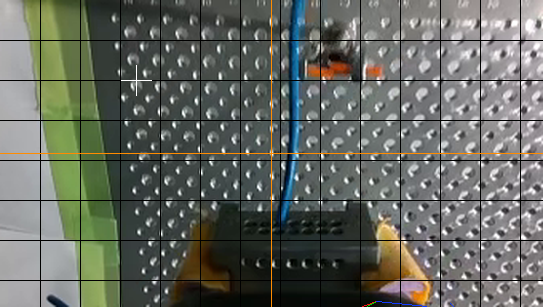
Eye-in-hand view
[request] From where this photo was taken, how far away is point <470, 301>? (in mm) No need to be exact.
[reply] About 398 millimeters from the camera.
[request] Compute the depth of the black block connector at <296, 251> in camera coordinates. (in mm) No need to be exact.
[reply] Close to 124 millimeters.
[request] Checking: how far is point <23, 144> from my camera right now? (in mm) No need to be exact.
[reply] 417 millimeters or so.
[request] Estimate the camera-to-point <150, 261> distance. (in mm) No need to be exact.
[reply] 435 millimeters.
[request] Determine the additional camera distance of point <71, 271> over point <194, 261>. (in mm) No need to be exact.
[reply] Point <71, 271> is 323 millimeters farther back.
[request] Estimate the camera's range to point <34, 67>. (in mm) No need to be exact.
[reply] Roughly 394 millimeters.
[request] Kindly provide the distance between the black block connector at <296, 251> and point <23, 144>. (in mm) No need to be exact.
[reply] I'd say 366 millimeters.
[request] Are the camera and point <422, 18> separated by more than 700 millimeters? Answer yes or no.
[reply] no
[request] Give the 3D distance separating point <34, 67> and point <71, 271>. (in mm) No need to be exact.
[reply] ~187 millimeters
